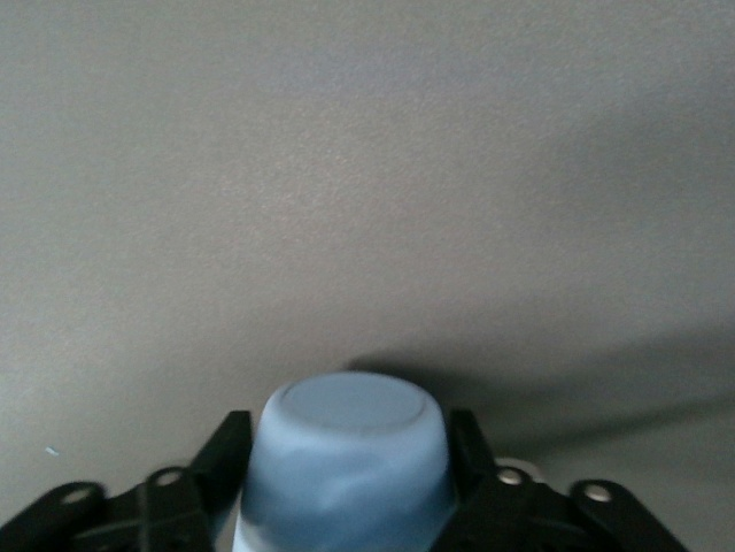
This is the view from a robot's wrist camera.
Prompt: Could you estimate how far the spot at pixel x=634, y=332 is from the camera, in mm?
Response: ~124 mm

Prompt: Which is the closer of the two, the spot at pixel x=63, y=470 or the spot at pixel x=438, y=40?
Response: The spot at pixel x=438, y=40

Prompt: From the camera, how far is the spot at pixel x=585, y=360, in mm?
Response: ~132 mm

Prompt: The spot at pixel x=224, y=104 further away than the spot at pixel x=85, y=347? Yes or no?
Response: No

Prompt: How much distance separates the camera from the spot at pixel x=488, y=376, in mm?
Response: ~141 mm

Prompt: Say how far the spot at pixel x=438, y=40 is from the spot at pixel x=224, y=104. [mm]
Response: ~72 mm

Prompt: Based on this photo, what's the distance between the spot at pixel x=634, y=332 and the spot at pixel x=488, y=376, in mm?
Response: ~44 mm

